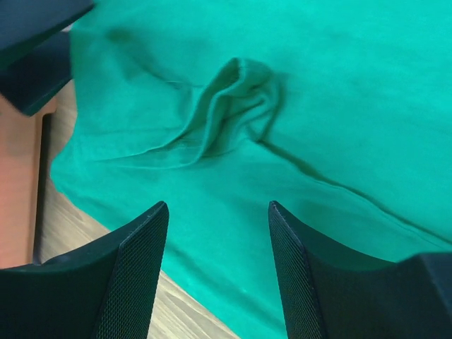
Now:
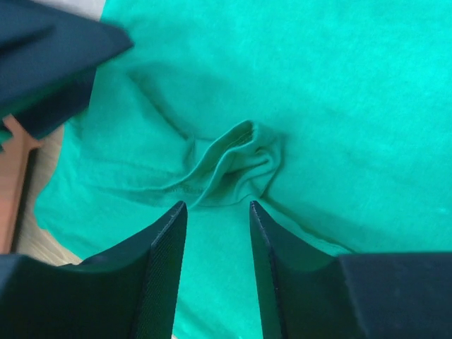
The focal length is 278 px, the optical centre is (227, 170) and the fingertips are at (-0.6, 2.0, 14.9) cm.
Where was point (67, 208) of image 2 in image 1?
[79, 172]
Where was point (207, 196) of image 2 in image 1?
[209, 146]
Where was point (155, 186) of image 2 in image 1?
[155, 145]
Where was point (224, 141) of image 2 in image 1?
[214, 86]
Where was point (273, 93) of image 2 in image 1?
[270, 24]
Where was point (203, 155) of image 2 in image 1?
[195, 106]
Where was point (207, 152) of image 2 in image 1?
[198, 101]
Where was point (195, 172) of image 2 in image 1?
[191, 125]
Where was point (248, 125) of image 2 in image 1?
[235, 63]
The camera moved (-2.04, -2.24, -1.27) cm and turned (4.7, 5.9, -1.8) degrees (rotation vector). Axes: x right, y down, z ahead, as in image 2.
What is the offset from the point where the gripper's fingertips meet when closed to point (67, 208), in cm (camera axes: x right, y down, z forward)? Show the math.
In image 1: (79, 172)
Lens distortion: small
With the camera's turn undone = (79, 172) rotated by (-4.7, -5.9, 1.8) degrees = (39, 190)
Disparity in x = 39 − 67 = -28 px
Pixels from centre = 39 − 227 = -188 px
Depth = (focal length × move right − pixels from centre × move ahead) ÷ disparity = (278 × (-2.04) − (-188) × (-1.27)) ÷ (-28) = (-567.12 − 238.76) ÷ (-28) = -805.88 ÷ (-28) = 28.8 cm
Right of the camera ≈ -16.8 cm
Down from the camera ≈ 4.0 cm
From the fingertips = (right, down, depth) − fingertips = (-16.8, 4.0, 28.8) − (-0.6, 2.0, 14.9) = (-16.2, 2.0, 13.9) cm
Between the fingers? no
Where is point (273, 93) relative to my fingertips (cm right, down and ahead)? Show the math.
In image 1: (270, 24)
Lens distortion: small
With the camera's turn undone = (270, 24) rotated by (-4.7, -5.9, 1.8) degrees = (244, 54)
Disparity in y = 54 − 93 = -39 px
Pixels from centre = 54 − 170 = -116 px
Depth = (focal length × move down − pixels from centre × move ahead) ÷ disparity = (278 × (-2.24) − (-116) × (-1.27)) ÷ (-39) = (-622.72 − 147.32) ÷ (-39) = -770.04 ÷ (-39) = 19.7 cm
Right of the camera = (x − centre x) × depth ÷ focal length = (273 − 227) × 19.7 ÷ 278 = 3.3 cm
Down from the camera = (y − centre y) × depth ÷ focal length = (93 − 170) × 19.7 ÷ 278 = -5.5 cm
From the fingertips = (right, down, depth) − fingertips = (3.3, -5.5, 19.7) − (-0.6, 2.0, 14.9) = (3.9, -7.5, 4.8) cm
Between the fingers? no
